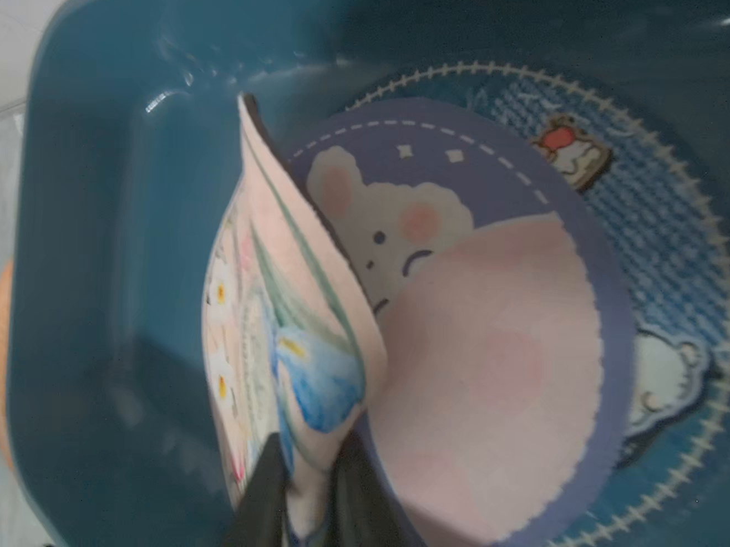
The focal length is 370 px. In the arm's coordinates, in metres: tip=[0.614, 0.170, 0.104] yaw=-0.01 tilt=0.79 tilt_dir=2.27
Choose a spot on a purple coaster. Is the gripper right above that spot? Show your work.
Purple coaster: at (459, 157)
Where the gripper would land: (316, 441)
Gap right in the picture ≈ 0.022 m
Gap up in the picture ≈ 0.082 m
Picture right, in the arm's axes = (cos(yaw), sin(yaw)) = (cos(-0.01), sin(-0.01)) = (1.000, -0.010)
Picture up, in the arm's axes = (-sin(yaw), cos(yaw)) = (0.010, 1.000)
Move = gap right * picture right + gap up * picture up = 0.022 * (1.000, -0.010) + 0.082 * (0.010, 1.000) = (0.023, 0.082) m
New position = tip + move = (0.614, 0.170) + (0.023, 0.082) = (0.637, 0.252) m
Length of the move = sqrt(0.023^2 + 0.082^2) = 0.085 m
Lined up (within 0.02 m)? 0.085 >= 0.02, so no
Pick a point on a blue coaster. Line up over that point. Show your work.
Blue coaster: at (658, 238)
Where the gripper would land: (316, 441)
Gap right in the picture ≈ 0.079 m
Gap up in the picture ≈ 0.051 m
Picture right, in the arm's axes = (cos(yaw), sin(yaw)) = (cos(-0.01), sin(-0.01)) = (1.000, -0.010)
Picture up, in the arm's axes = (-sin(yaw), cos(yaw)) = (0.010, 1.000)
Move = gap right * picture right + gap up * picture up = 0.079 * (1.000, -0.010) + 0.051 * (0.010, 1.000) = (0.080, 0.050) m
New position = tip + move = (0.614, 0.170) + (0.080, 0.050) = (0.694, 0.220) m
Length of the move = sqrt(0.080^2 + 0.050^2) = 0.094 m
Lined up before moving (within 0.02 m)? 0.094 >= 0.02, so no
